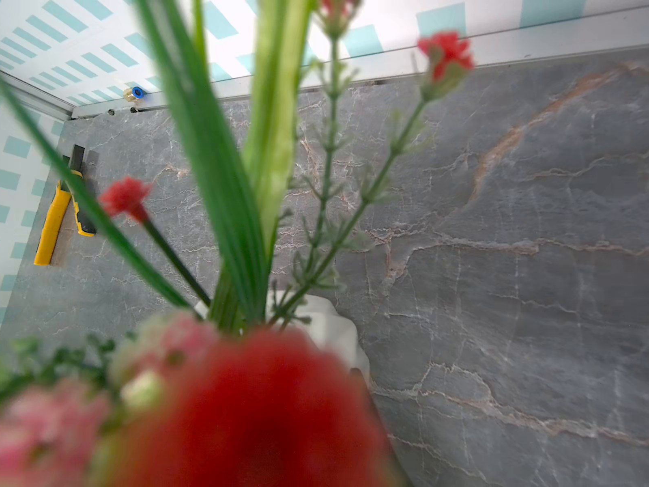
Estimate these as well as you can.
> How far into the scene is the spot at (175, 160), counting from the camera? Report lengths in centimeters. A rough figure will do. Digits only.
29
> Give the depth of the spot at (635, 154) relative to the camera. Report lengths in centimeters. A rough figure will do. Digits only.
11
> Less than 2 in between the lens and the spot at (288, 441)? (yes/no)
no
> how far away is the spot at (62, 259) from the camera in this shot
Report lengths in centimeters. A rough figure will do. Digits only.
39
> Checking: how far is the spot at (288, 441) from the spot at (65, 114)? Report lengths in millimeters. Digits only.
726
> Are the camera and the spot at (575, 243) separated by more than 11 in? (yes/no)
no
